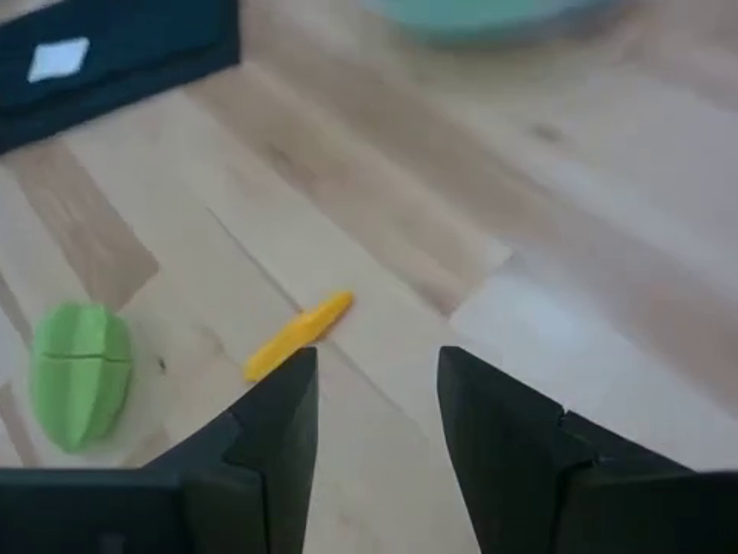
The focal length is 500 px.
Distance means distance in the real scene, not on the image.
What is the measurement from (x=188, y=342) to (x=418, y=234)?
137 millimetres

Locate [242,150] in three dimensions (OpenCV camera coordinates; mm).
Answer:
(-79, -78, 304)

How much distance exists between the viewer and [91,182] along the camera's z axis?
33.2cm

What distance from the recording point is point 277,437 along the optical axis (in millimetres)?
65

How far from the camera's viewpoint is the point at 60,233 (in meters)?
0.323

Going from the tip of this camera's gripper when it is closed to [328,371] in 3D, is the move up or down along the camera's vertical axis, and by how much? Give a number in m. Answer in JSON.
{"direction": "down", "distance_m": 0.026}

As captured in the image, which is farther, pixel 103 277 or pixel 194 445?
pixel 103 277

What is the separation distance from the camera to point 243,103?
31.7 centimetres

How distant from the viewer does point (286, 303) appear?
0.850 feet

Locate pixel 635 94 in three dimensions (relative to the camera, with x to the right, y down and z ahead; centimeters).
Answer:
(12.7, -8.7, 24.7)

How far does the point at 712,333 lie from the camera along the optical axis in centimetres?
20.4

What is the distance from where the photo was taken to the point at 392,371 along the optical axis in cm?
23.2

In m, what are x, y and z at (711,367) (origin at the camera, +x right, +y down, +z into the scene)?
(0.131, 0.035, 0.200)

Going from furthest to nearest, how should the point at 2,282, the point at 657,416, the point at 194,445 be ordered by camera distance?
the point at 2,282, the point at 657,416, the point at 194,445

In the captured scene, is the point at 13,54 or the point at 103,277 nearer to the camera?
the point at 103,277

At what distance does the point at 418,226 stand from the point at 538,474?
19.5 centimetres

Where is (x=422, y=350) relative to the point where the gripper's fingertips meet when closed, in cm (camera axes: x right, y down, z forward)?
(2.1, 1.4, 12.3)

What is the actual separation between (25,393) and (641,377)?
32.7cm

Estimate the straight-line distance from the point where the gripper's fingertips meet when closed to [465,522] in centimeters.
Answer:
12.8

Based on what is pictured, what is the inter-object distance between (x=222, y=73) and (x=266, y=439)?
323 mm

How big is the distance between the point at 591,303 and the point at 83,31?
1.336 ft

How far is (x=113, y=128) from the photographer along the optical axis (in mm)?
344

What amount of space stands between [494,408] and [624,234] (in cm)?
17.9

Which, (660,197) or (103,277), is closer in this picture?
(660,197)

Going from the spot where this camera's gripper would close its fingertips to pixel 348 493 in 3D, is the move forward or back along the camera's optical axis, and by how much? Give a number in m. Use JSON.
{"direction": "forward", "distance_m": 0.109}

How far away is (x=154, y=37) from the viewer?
1.134ft

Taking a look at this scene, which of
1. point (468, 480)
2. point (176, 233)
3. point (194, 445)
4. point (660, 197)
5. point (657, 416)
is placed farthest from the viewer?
point (176, 233)
